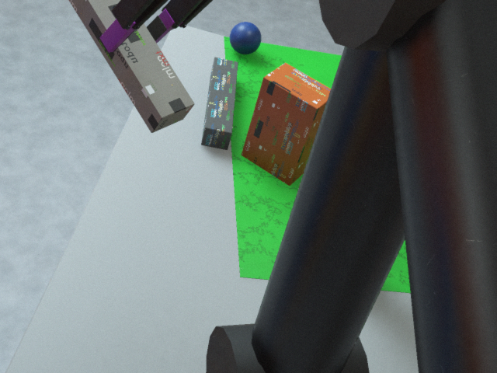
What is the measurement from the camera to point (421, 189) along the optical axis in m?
0.329

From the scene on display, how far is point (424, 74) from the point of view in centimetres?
33.5

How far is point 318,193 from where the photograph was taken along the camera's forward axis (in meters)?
0.459

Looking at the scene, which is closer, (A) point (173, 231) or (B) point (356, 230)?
(B) point (356, 230)

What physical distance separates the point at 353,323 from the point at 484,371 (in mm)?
232

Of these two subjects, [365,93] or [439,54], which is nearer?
[439,54]

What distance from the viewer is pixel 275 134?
1.039m

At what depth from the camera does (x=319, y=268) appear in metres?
0.484

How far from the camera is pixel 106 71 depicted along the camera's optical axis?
2710 mm

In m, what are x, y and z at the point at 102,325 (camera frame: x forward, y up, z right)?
(0.824, -0.163, -0.172)

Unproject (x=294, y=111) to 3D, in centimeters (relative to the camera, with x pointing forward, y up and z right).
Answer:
(99.8, 10.6, 6.6)

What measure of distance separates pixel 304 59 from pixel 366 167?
949mm

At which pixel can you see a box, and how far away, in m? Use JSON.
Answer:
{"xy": [285, 123], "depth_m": 1.018}

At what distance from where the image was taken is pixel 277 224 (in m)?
1.009

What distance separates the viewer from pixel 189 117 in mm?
1141

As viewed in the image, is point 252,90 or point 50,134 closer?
point 252,90

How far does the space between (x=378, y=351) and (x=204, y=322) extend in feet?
0.733

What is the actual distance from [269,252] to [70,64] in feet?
6.371
